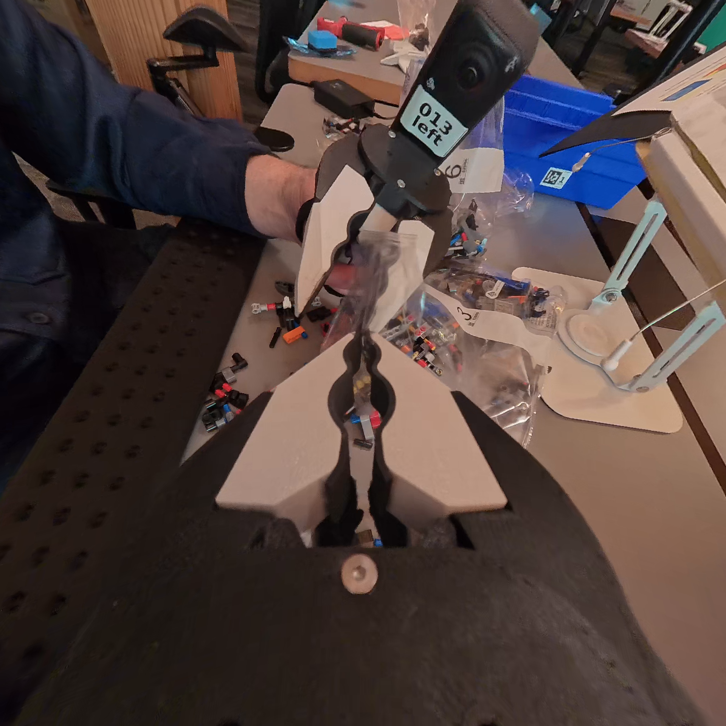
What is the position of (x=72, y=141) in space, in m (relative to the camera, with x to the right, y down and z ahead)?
(-0.268, -0.205, 0.281)

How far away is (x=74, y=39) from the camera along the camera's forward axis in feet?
0.889

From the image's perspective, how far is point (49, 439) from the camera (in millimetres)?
216

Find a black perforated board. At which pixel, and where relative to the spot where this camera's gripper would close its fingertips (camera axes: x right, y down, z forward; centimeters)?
[98,373], offset (-21.3, 2.3, 9.2)

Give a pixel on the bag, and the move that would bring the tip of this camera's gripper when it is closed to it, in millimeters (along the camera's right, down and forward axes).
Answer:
(373,267), offset (5, -34, 4)

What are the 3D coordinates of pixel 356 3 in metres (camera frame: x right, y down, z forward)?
(-0.020, -1.084, 0.919)

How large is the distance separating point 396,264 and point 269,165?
216mm

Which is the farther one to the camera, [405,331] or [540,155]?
[540,155]

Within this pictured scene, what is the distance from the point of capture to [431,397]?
0.305 ft

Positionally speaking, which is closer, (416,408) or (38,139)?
(416,408)

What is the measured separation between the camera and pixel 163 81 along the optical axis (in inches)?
18.24

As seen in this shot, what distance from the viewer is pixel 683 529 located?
275 mm

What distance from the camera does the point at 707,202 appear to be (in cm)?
21.8

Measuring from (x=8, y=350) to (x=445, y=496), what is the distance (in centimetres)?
34.5

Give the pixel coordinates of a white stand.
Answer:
(613, 377)

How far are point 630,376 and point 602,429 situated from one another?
0.293ft

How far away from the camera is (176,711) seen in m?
0.037

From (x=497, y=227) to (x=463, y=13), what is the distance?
381mm

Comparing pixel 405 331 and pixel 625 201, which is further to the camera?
pixel 625 201

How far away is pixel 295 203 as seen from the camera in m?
0.275
